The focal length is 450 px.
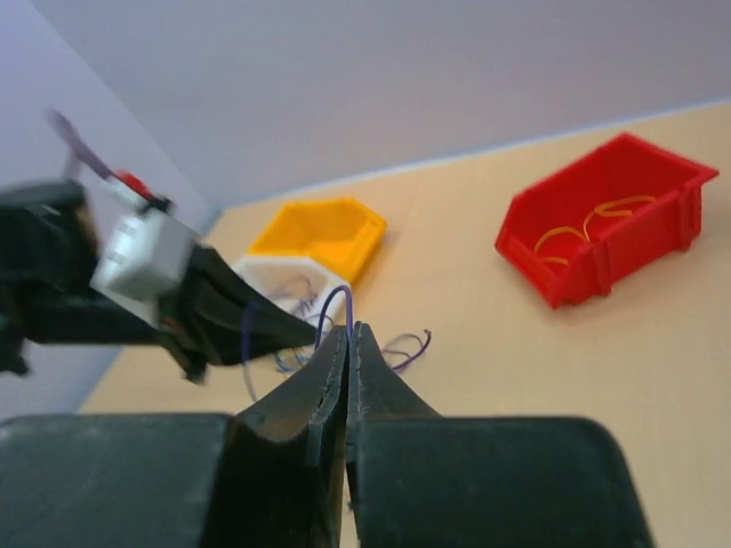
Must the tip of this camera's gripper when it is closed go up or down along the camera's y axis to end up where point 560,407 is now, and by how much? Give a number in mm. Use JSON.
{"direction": "down", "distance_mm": 94}

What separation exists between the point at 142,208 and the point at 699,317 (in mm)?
442

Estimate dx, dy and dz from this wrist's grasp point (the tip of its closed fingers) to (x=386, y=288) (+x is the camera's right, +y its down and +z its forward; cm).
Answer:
(3.0, -0.5, 44.2)

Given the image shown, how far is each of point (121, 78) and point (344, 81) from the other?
0.46 m

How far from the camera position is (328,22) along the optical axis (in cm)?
65.8

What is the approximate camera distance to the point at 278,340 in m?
0.36

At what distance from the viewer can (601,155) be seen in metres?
0.47

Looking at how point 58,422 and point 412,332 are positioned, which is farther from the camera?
point 412,332

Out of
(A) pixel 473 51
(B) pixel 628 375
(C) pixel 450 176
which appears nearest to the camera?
(B) pixel 628 375

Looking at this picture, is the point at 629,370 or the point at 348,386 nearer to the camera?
the point at 348,386

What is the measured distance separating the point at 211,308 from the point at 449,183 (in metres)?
0.48

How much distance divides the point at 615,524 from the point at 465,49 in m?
0.69

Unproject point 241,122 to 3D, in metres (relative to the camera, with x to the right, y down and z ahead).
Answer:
(-0.244, -0.298, 0.868)

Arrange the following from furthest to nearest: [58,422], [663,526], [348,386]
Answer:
[663,526] → [348,386] → [58,422]

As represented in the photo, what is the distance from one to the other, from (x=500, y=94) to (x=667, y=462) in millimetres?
521

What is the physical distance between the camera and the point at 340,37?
66.9 centimetres

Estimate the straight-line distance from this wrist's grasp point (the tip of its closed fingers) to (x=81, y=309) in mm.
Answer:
246

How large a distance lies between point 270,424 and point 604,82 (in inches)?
26.80

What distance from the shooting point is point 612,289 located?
44.4 cm

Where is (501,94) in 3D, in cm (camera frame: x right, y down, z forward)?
(19.6, -26.7, 65.5)

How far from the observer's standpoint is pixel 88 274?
304 mm

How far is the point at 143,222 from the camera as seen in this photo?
246 mm

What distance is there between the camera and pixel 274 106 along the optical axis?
0.81m

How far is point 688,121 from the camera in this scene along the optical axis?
0.55 metres

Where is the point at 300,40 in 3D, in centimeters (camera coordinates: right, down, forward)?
(-10.4, -36.7, 69.4)

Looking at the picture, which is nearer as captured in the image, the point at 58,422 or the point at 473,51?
the point at 58,422

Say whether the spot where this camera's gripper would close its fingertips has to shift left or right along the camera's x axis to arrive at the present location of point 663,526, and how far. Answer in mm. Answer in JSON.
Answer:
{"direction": "right", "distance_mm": 207}
